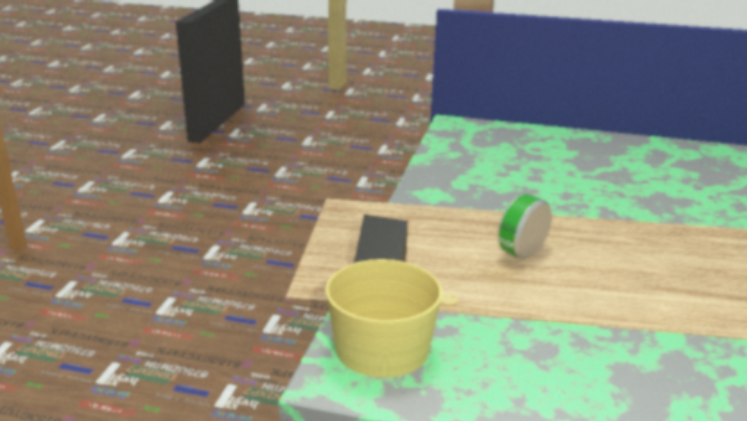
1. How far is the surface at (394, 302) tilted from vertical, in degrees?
7°
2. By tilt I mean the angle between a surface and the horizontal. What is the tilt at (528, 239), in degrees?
90°
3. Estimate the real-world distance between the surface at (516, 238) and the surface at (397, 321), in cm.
29.9cm
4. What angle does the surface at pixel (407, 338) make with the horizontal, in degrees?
83°
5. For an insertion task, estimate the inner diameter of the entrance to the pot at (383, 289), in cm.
12.4cm
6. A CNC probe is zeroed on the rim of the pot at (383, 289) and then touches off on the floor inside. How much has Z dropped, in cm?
7.6cm
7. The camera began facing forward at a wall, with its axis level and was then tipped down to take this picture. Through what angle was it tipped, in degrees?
27°
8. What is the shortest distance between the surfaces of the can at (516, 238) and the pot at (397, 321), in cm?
19.4cm
